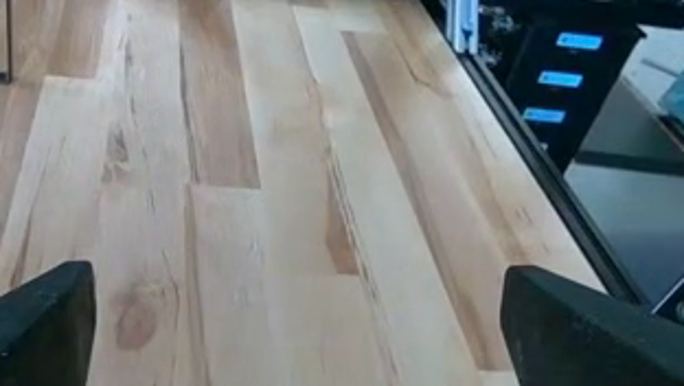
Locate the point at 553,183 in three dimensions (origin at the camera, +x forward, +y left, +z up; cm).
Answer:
(48.3, -13.4, 0.7)

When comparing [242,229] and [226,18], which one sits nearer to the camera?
[242,229]

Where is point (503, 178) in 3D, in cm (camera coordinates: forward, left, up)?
(47.0, -10.0, 0.9)

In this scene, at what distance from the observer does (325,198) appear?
0.409 meters

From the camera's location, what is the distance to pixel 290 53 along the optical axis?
53.8cm

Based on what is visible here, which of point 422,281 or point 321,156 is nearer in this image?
point 422,281

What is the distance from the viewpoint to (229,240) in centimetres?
36.0

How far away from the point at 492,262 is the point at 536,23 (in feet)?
1.286

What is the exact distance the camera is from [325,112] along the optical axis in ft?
1.583

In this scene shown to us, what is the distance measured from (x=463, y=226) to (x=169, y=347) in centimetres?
19.3

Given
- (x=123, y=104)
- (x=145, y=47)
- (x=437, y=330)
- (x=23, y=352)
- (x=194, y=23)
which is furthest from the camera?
(x=194, y=23)

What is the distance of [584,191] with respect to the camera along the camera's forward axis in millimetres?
2206

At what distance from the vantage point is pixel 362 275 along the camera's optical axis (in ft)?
1.204

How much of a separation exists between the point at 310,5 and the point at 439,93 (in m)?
0.152

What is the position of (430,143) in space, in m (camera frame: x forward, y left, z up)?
(0.483, -0.056, 0.033)

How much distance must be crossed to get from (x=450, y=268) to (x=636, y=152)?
2299 millimetres

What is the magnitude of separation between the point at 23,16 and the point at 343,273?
0.313 meters

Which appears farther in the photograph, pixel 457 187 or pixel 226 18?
pixel 226 18

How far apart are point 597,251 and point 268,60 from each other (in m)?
0.256

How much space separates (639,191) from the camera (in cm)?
228.7

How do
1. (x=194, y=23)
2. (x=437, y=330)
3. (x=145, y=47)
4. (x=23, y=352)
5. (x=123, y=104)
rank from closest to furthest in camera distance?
(x=23, y=352)
(x=437, y=330)
(x=123, y=104)
(x=145, y=47)
(x=194, y=23)

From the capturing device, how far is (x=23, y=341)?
7.6cm

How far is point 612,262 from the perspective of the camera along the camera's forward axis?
1.404 feet
